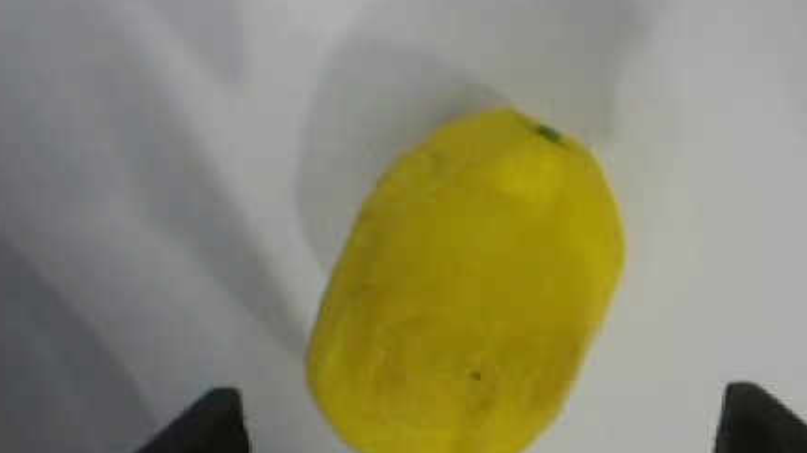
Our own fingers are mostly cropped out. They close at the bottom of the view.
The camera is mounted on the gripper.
Does the ray from the fingers go within 0.03 m of the lemon at column 477, row 271? Answer in JSON.
Answer: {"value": true}
Report the distance the lemon at column 477, row 271 lies ahead of the fingertips along the gripper's heading. (Unit: meters) Answer in JSON.
Answer: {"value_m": 0.028}
